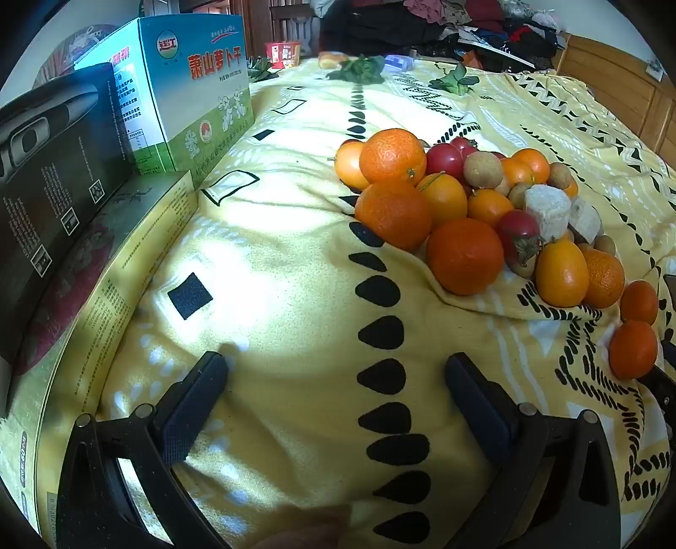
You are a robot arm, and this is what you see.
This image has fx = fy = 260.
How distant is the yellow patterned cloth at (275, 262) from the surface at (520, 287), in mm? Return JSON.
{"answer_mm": 130}
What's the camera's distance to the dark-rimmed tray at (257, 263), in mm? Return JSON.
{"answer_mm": null}
